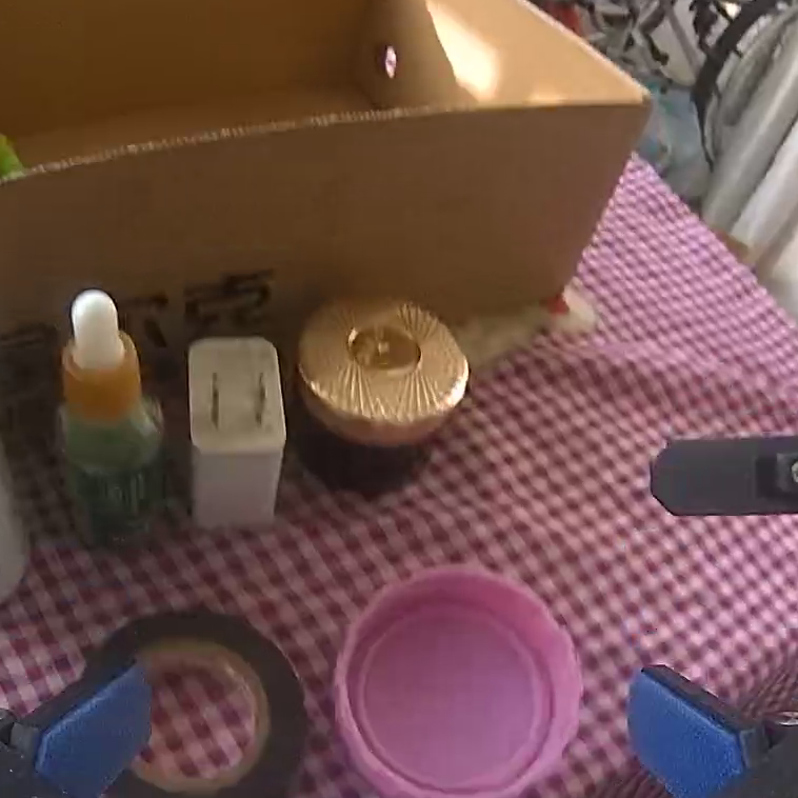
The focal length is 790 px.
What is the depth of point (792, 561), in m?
0.286
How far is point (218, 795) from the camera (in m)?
0.193
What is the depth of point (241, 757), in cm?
20.3
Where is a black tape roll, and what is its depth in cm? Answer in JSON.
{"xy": [207, 722], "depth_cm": 20.8}
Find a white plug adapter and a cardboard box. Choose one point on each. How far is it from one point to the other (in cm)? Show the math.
White plug adapter: at (236, 429), depth ≈ 21.4 cm
Cardboard box: at (199, 212), depth ≈ 19.4 cm
Offset in the image plane ≈ 5.7 cm
Depth offset = 21.4 − 19.4 = 2.0 cm
Total distance = √(offset in the image plane² + depth offset²) = √(5.7² + 2.0²) = 6.0 cm
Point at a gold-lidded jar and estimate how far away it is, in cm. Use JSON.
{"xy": [381, 397], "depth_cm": 23.6}
